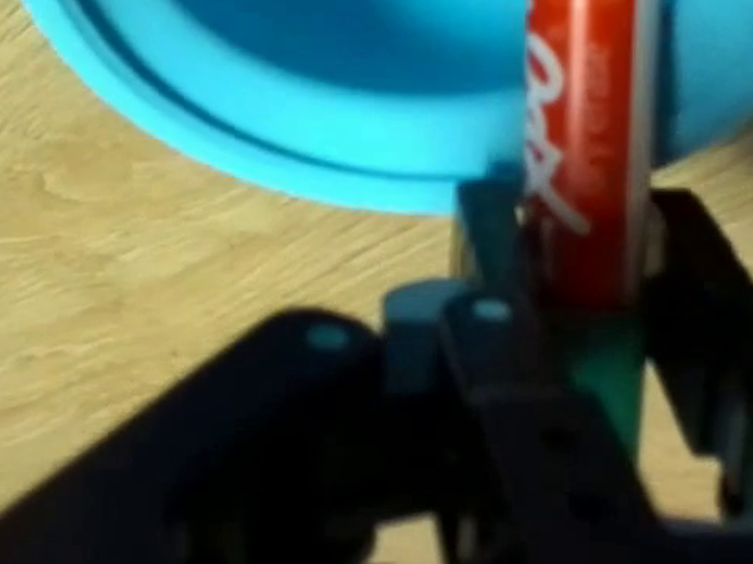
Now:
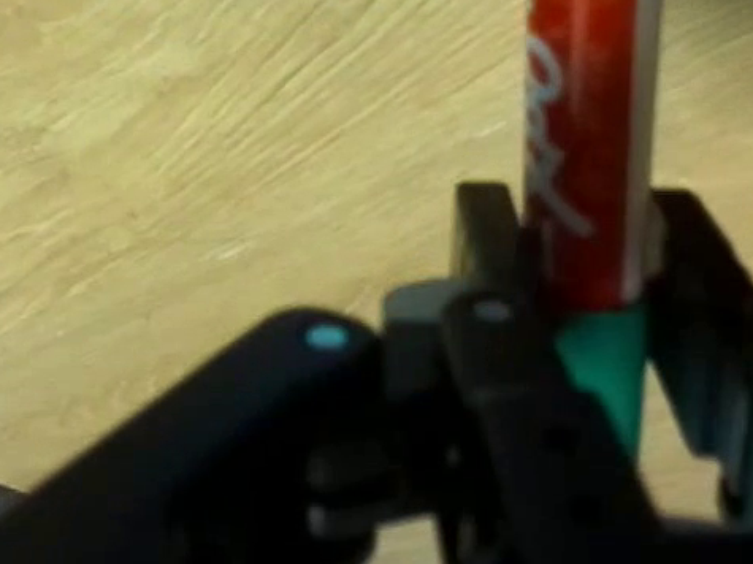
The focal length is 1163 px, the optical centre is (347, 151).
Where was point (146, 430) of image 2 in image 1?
on the gripper
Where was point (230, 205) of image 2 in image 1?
hidden
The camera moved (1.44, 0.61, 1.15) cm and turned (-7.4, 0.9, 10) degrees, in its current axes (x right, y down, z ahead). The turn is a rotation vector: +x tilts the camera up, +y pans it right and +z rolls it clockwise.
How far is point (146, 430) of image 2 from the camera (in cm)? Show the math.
Same point in image 1: it moves with the camera, so can't triangulate
Depth ≈ 10.5 cm
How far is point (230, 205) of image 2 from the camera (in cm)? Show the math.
Same point in image 1: hidden, so can't triangulate
Depth ≈ 36.4 cm
